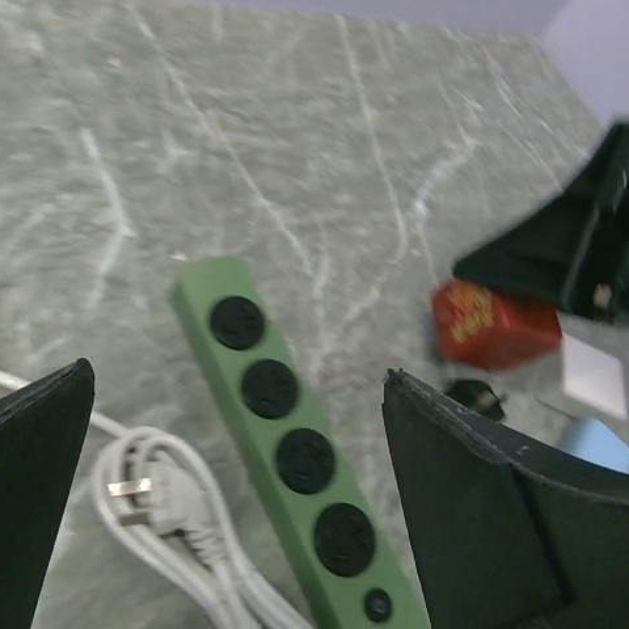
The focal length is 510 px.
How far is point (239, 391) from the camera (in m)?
0.293
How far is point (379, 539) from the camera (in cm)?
27.7
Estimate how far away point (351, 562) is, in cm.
26.4
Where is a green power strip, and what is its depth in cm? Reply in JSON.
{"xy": [350, 575], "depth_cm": 26.1}
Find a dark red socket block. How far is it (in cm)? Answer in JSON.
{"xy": [489, 330], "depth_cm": 31.9}
